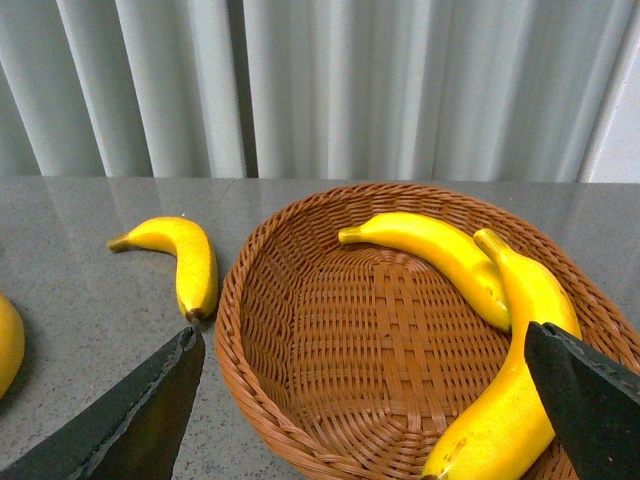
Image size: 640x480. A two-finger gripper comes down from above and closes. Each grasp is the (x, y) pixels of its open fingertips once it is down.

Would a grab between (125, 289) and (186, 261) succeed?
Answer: No

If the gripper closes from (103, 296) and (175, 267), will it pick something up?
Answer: No

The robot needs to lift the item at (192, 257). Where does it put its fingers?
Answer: [[167, 270], [219, 249]]

